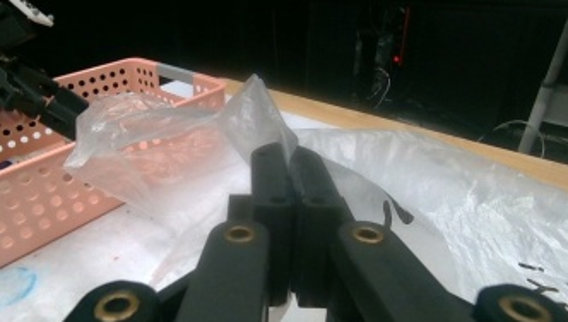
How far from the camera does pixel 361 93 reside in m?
1.948

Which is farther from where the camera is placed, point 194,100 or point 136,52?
point 136,52

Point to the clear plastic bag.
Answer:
(149,136)

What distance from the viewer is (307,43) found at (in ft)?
5.551

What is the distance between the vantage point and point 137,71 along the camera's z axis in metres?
0.512

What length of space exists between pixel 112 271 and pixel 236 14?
4.193 feet

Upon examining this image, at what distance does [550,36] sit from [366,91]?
2.516ft

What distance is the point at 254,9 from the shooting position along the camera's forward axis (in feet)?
4.624

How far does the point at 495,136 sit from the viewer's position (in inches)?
64.68

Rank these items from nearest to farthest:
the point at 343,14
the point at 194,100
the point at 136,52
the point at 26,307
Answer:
the point at 26,307 → the point at 194,100 → the point at 136,52 → the point at 343,14

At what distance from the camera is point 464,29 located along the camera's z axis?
5.440 ft

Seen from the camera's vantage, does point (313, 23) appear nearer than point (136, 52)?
No

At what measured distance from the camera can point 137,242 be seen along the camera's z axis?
30.5 centimetres

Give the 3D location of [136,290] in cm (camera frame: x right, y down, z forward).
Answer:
(-2.4, 2.1, 5.8)

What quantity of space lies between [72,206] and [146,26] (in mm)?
958

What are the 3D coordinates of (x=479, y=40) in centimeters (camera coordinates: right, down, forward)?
(80.6, -50.0, 161.0)

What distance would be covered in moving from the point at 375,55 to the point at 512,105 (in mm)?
645

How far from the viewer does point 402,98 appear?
2.003 m
